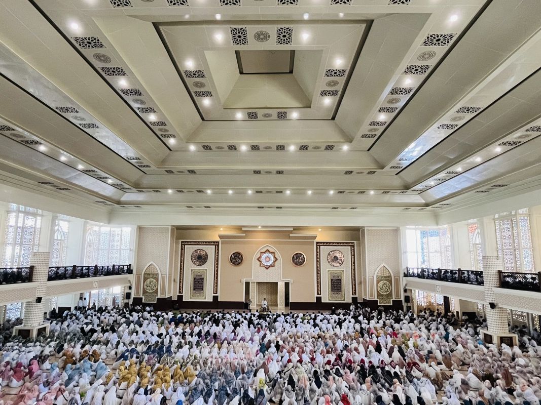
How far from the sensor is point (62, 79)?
19.3 ft

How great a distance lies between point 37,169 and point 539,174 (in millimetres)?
14833

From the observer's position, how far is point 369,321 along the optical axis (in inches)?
540

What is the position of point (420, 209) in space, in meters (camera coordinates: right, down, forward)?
(7.12, 0.33, 15.79)

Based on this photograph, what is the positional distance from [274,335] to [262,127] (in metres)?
6.61

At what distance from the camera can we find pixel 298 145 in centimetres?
950

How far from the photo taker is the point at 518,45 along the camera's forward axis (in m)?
4.74

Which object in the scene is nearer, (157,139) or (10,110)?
(10,110)

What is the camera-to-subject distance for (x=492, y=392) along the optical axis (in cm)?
643

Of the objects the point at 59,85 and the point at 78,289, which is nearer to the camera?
the point at 59,85

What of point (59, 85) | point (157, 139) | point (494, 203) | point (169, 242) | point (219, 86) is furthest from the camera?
point (169, 242)

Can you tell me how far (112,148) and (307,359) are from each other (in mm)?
7986

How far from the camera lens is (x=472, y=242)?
14.9 meters

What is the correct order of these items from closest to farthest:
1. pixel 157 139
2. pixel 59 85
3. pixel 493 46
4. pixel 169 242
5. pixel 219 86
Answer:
pixel 493 46 → pixel 59 85 → pixel 219 86 → pixel 157 139 → pixel 169 242

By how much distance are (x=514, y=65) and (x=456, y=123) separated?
232 centimetres

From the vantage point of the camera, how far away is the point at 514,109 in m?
6.76

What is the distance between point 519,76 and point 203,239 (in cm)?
1585

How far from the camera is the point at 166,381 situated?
22.6ft

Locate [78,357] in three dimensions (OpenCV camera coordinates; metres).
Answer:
(-5.15, 4.16, 8.67)

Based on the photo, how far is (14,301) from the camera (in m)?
9.56

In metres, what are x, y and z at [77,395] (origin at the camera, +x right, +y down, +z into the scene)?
(-3.55, 3.55, 5.95)

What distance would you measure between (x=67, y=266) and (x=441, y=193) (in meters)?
16.4

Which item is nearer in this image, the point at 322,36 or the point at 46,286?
the point at 322,36
